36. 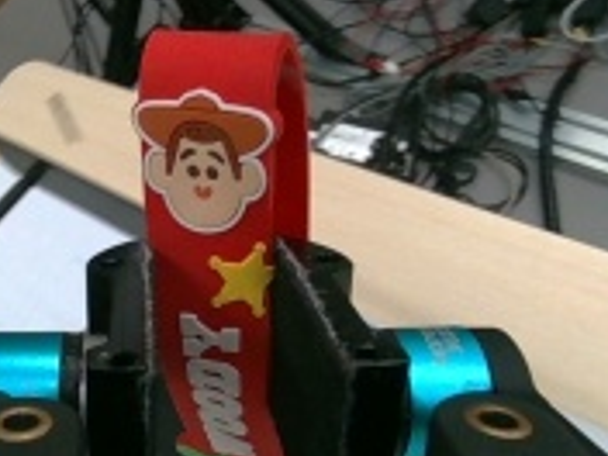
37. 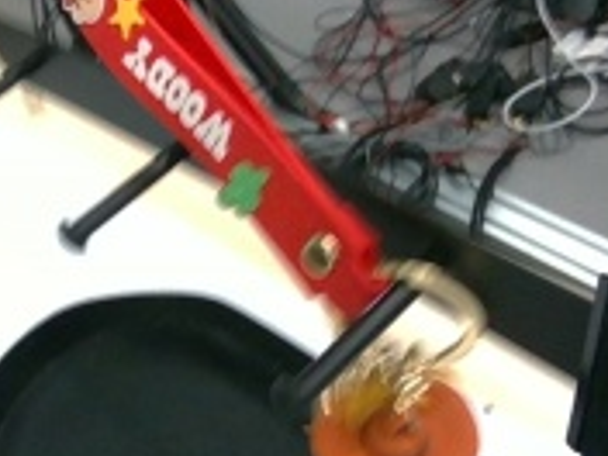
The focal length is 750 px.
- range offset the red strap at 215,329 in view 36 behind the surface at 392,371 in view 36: 4 centimetres
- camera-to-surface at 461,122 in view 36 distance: 123 centimetres
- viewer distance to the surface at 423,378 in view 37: 19 centimetres
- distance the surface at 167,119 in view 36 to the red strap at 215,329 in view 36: 4 centimetres
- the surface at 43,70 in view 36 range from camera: 61 centimetres
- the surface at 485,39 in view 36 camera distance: 132 centimetres
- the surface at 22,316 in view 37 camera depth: 38 centimetres
